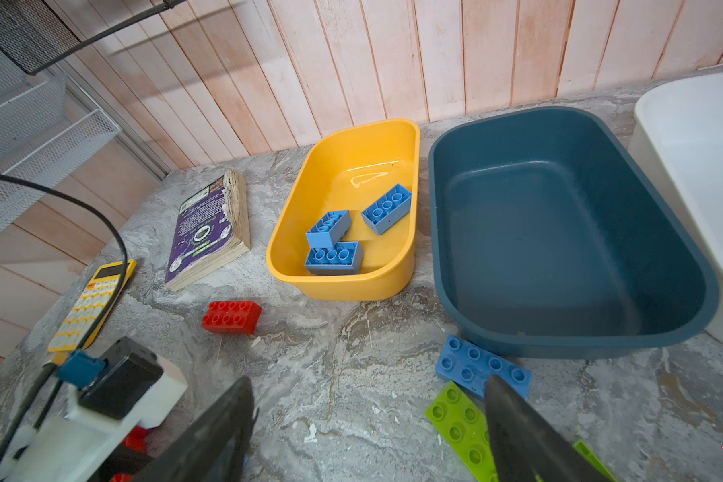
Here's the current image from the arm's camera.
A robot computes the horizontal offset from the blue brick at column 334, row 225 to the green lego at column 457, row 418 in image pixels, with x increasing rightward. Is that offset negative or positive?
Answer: positive
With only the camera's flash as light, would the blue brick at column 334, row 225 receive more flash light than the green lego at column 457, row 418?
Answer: no
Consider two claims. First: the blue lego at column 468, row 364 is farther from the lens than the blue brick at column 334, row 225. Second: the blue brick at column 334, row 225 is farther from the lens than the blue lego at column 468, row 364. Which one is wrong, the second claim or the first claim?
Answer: the first claim
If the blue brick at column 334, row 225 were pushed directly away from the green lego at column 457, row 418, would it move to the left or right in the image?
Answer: left
